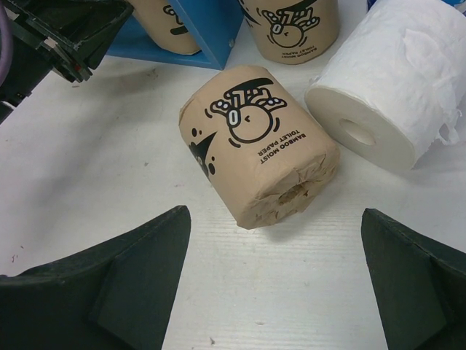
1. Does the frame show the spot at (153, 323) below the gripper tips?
yes
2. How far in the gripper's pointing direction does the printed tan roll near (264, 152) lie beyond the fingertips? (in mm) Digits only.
82
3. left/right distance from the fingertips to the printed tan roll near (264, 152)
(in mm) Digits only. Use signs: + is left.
9
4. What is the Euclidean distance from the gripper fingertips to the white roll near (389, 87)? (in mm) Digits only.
132
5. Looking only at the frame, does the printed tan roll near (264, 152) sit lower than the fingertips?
no
